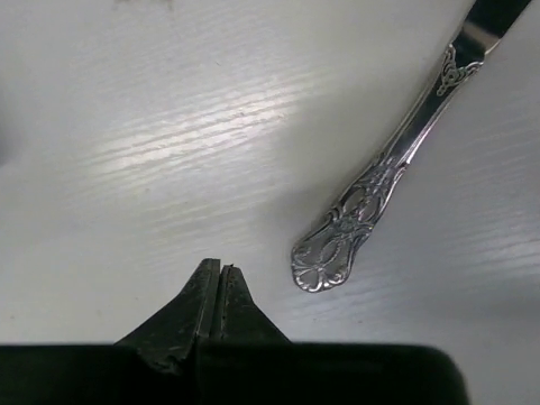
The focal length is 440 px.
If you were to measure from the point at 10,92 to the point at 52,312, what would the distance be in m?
0.11

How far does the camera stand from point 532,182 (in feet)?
0.56

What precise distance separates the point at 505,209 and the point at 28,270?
223 millimetres

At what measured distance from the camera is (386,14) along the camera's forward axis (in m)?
0.16

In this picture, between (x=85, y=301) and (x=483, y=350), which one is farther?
(x=85, y=301)

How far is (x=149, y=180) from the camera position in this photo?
0.20 m

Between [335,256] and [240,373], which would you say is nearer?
[240,373]

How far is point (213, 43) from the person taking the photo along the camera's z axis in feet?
0.57

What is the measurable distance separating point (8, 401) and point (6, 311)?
0.794 ft

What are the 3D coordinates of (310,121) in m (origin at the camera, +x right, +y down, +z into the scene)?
(0.016, -0.032, 0.177)

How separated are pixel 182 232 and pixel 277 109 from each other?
0.07m

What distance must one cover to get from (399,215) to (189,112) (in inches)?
3.77

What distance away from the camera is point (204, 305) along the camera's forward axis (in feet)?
0.33

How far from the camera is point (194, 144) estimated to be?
18.7cm

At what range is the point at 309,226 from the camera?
0.619ft

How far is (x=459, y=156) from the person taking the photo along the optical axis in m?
0.17

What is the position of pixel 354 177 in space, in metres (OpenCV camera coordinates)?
(0.033, -0.010, 0.180)

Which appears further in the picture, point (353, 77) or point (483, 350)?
point (483, 350)

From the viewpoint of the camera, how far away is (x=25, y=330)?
23.2 cm

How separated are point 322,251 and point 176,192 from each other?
69mm

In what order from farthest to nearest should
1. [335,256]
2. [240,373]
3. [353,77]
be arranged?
1. [335,256]
2. [353,77]
3. [240,373]

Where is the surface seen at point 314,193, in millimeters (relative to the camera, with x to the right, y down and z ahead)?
(18, -4, 184)

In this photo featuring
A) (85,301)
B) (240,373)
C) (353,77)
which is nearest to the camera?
(240,373)
